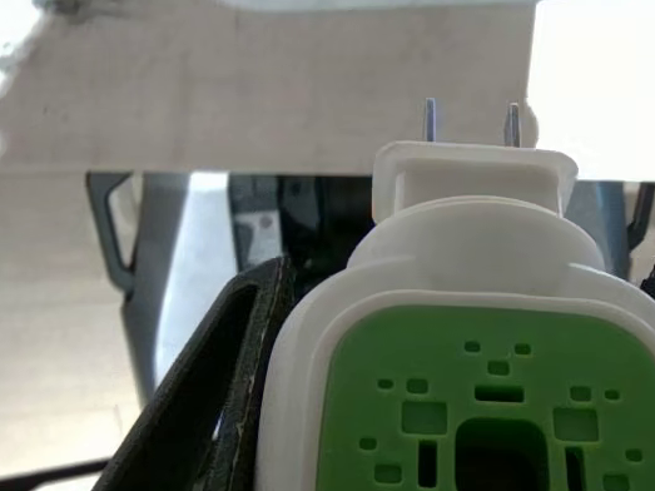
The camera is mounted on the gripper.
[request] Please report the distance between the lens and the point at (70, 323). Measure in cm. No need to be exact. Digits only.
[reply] 116
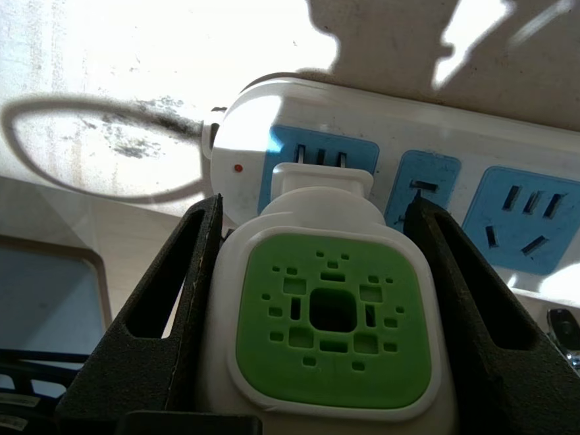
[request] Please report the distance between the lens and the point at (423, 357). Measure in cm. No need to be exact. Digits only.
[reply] 8
